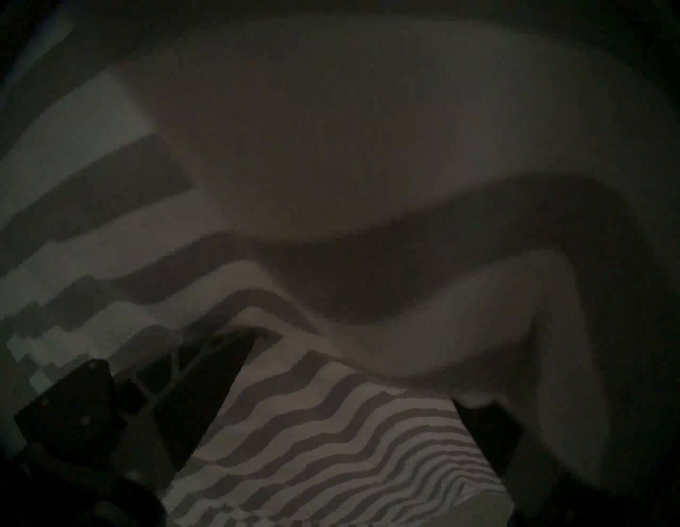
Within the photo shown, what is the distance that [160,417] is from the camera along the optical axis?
0.06m

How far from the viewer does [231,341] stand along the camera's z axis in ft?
0.32

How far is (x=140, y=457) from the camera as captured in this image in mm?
48
